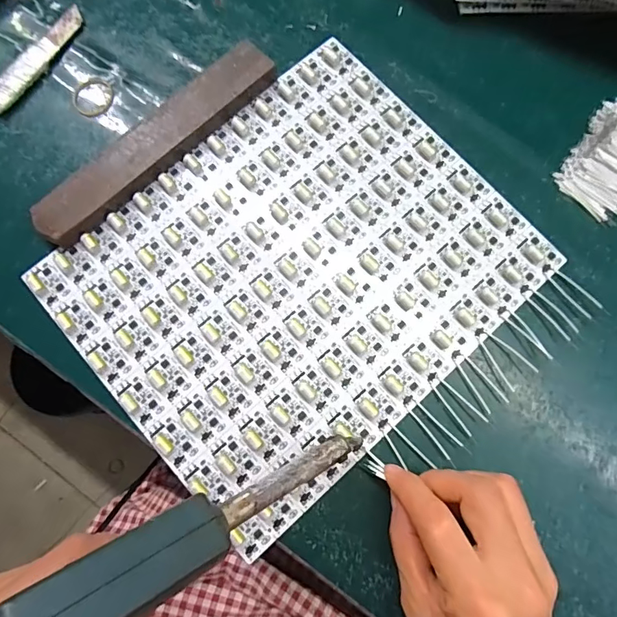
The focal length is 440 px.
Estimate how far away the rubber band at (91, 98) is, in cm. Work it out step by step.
Edge pixels: (72, 97), (114, 97)
Real size ≈ 3.1 cm
Size in the image = 114 - 72 = 42 px
Depth = focal length × real size / size in the image = 440 × 3.1 / 42 = 32.5 cm
